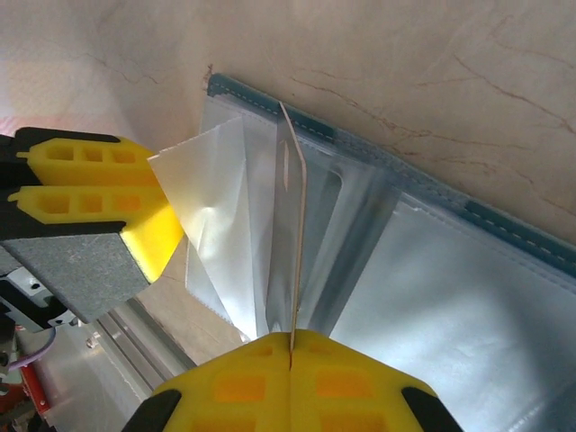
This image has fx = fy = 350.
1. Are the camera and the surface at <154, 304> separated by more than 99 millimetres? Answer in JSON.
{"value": true}
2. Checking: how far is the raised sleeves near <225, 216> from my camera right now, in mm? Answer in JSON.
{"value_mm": 132}
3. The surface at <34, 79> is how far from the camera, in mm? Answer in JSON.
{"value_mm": 270}
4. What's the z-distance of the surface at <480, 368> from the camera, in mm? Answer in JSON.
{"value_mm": 90}
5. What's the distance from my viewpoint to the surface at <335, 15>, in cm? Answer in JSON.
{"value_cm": 10.1}
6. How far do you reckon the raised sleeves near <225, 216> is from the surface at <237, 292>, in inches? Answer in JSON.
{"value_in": 1.4}
